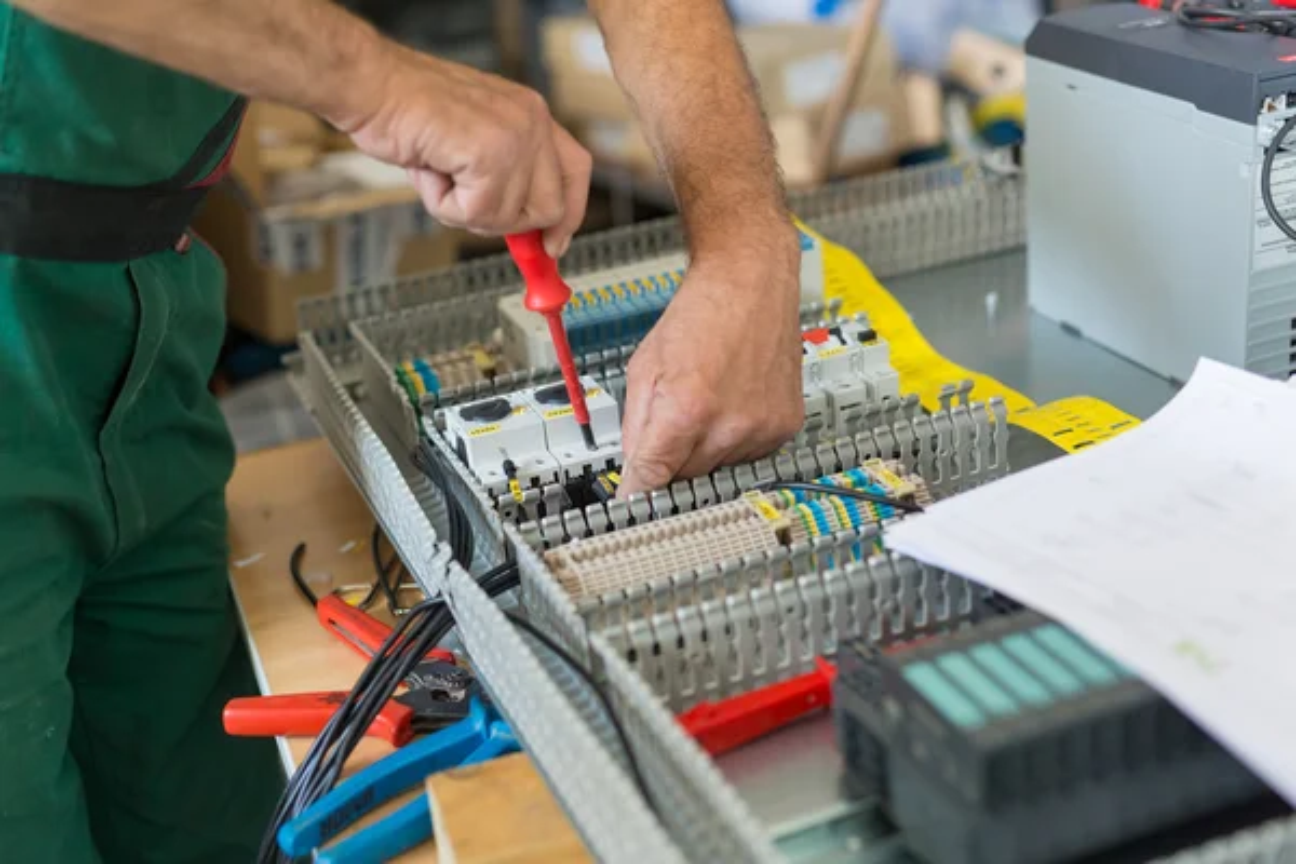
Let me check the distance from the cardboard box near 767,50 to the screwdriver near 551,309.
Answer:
1.75 m
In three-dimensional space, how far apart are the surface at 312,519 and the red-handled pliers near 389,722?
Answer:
0.33 m
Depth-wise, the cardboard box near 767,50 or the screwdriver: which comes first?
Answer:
The screwdriver
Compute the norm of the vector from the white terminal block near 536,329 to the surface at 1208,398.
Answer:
0.47 m
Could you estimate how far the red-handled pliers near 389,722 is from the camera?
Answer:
1.29 m
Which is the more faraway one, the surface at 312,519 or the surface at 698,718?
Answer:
The surface at 312,519
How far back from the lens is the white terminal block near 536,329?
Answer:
1.52 m
